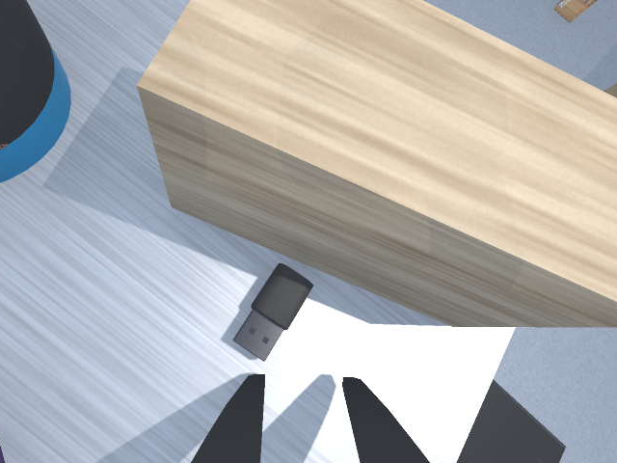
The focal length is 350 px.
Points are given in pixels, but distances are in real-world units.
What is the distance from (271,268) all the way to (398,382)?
0.061 meters

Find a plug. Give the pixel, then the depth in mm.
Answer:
[273, 311], 111 mm

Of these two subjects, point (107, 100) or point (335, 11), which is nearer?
point (335, 11)

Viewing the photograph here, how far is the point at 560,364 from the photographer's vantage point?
1.296m

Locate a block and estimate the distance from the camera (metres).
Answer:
(416, 161), 0.071 metres

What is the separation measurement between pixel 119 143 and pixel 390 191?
10.2 centimetres

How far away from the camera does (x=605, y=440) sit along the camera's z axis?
1267 mm

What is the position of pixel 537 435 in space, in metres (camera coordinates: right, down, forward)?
(0.084, 0.076, 0.138)

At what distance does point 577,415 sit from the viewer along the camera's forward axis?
1262 mm

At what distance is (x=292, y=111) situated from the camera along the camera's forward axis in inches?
2.58

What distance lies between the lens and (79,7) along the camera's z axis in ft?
0.423

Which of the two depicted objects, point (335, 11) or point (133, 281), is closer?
point (335, 11)

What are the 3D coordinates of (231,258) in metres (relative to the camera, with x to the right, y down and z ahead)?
(-0.028, 0.010, 0.121)

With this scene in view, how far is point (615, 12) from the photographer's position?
77.24 inches

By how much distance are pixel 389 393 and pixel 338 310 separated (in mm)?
33

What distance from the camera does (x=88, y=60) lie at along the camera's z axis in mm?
124

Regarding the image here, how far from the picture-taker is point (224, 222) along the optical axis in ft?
0.375

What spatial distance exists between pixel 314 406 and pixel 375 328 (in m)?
0.035
